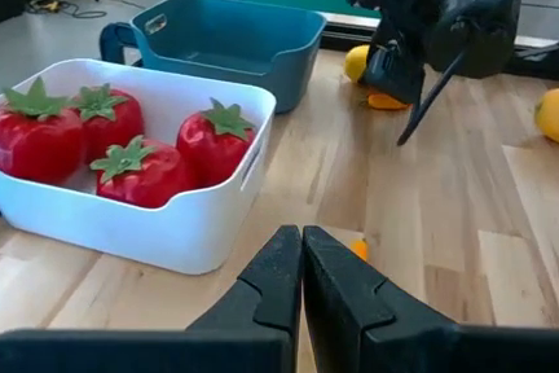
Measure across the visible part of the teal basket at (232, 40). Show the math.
Physical span: about 20.9 cm
Edge pixels: (137, 14), (312, 67)
Span in the image = sqrt((312 - 137)^2 + (67 - 14)^2) = 183 px
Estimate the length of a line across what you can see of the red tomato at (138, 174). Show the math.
Physical span: about 5.8 cm
Edge pixels: (96, 189), (183, 159)
Span in the image = sqrt((183 - 96)^2 + (189 - 159)^2) = 92 px
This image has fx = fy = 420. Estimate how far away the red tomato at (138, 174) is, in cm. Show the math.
Distance = focal length * physical span / span in the image = 420 * 5.8 / 92 = 26.5 cm
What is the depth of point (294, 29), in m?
0.52
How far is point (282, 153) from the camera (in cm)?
40.6
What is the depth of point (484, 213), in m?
0.35
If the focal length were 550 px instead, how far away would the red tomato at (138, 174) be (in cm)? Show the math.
Distance = focal length * physical span / span in the image = 550 * 5.8 / 92 = 34.7 cm
